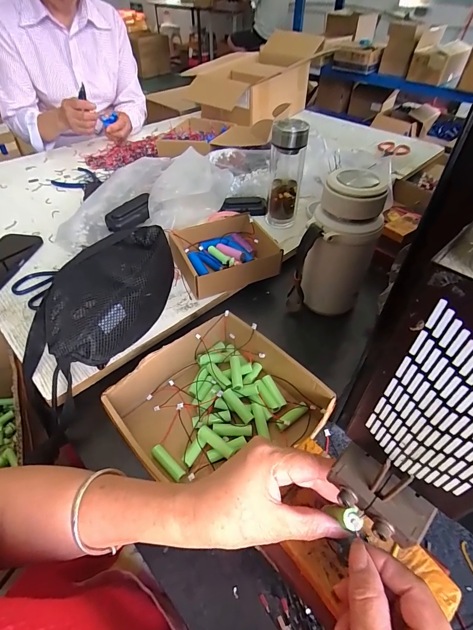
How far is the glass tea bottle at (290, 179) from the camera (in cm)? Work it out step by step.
Opposite edges: (291, 118), (280, 227)
True size: about 21.2 cm
Size in the image = sqrt((291 - 280)^2 + (227 - 118)^2) = 110 px
Focal length: about 330 px
Distance = focal length * true size / size in the image = 330 * 21.2 / 110 = 63.6 cm
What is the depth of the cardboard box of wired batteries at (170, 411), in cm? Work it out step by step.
Opposite edges: (136, 456), (300, 364)
True size: about 23.4 cm
Size in the image = sqrt((300 - 136)^2 + (456 - 364)^2) = 188 px
Distance = focal length * true size / size in the image = 330 * 23.4 / 188 = 41.1 cm
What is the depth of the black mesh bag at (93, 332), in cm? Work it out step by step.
Opposite edges: (173, 263), (28, 462)
True size: about 34.9 cm
Size in the image = sqrt((173 - 28)^2 + (462 - 263)^2) = 246 px
Distance = focal length * true size / size in the image = 330 * 34.9 / 246 = 46.8 cm
